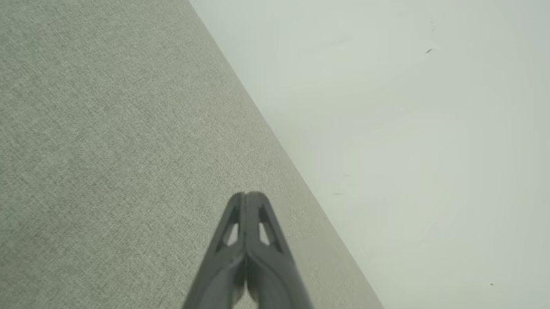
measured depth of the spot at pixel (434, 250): 71 centimeters.
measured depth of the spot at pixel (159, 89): 24 centimeters.
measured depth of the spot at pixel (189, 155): 24 centimeters.
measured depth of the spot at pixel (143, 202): 18 centimeters.
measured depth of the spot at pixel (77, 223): 15 centimeters.
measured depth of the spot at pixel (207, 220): 22 centimeters.
